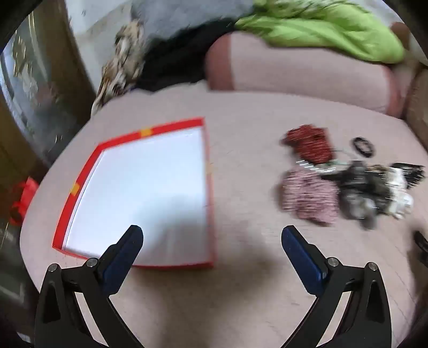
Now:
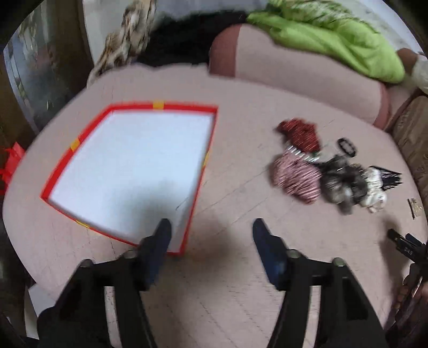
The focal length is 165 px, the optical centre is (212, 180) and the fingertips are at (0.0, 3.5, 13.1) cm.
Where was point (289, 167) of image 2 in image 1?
[300, 185]
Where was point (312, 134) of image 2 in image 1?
[323, 141]
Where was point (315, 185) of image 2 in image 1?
[332, 202]
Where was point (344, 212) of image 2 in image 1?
[366, 227]
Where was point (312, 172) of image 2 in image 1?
[327, 187]
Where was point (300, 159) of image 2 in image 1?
[312, 174]
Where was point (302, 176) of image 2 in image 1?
[316, 194]
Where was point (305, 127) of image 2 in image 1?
[315, 134]
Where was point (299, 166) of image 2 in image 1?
[312, 182]
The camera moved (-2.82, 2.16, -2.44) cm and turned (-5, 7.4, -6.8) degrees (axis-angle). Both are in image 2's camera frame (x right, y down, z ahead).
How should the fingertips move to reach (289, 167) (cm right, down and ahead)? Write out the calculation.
Same point in image 1: (300, 185)
Lens distortion: too large to triangulate
Depth ~ 22.2 cm
Right of the camera ~ 11.1 cm
Down from the camera ~ -1.8 cm
Offset = (right, down, depth) - fingertips = (11.1, -1.8, 22.2) - (0.0, 3.5, 13.1) = (11.1, -5.3, 9.1) cm
Is that point where the fingertips would close? no
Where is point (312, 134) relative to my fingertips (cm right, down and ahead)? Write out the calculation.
Same point in image 1: (323, 141)
Lens distortion: too large to triangulate
Depth ~ 26.0 cm
Right of the camera ~ 18.6 cm
Down from the camera ~ -8.6 cm
Offset = (right, down, depth) - fingertips = (18.6, -8.6, 26.0) - (0.0, 3.5, 13.1) = (18.6, -12.1, 12.9) cm
Is that point where the fingertips would close? no
